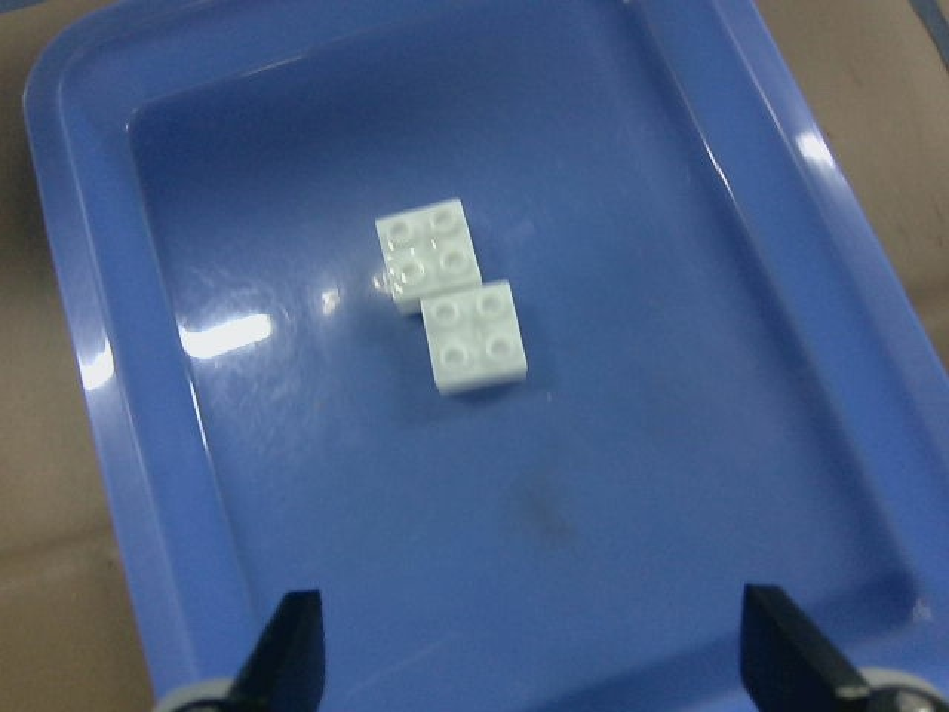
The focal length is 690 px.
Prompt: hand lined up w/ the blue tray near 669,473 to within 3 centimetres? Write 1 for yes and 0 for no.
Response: 0

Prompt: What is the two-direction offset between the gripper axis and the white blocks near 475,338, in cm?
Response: 1.3 centimetres left, 5.5 centimetres up

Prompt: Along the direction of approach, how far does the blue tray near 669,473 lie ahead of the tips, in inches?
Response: 3.3 inches

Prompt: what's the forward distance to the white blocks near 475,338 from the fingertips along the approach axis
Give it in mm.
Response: 80 millimetres

